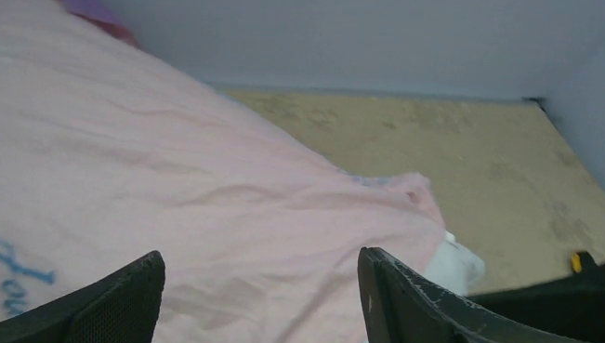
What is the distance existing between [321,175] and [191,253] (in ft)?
0.46

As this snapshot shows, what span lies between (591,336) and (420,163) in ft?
1.48

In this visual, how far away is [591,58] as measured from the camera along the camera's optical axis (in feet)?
2.73

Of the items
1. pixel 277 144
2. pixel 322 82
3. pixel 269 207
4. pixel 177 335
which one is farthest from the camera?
pixel 322 82

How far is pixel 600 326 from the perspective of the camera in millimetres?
231

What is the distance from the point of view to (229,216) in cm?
31.1

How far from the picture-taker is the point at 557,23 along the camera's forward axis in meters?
0.74

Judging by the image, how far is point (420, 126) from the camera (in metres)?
0.73

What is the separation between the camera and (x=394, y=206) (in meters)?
0.36

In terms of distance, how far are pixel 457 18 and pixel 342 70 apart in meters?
0.21

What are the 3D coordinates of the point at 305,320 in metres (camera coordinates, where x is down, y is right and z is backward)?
(0.103, 0.002, -0.272)

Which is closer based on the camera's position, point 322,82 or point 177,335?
point 177,335

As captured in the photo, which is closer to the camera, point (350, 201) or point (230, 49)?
point (350, 201)

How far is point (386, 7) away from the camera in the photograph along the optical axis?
0.64 m

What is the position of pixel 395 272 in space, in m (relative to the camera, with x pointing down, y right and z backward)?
(0.030, 0.027, -0.116)

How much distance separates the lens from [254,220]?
0.32 metres

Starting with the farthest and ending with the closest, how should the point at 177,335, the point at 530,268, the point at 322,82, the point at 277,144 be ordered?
the point at 322,82
the point at 530,268
the point at 277,144
the point at 177,335

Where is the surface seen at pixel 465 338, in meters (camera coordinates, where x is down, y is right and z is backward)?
(0.029, 0.028, -0.069)

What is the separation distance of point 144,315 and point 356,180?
0.28 m

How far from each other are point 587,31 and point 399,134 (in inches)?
16.86

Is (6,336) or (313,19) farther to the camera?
(313,19)

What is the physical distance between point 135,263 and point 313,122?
557 millimetres

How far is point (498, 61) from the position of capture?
0.79 metres
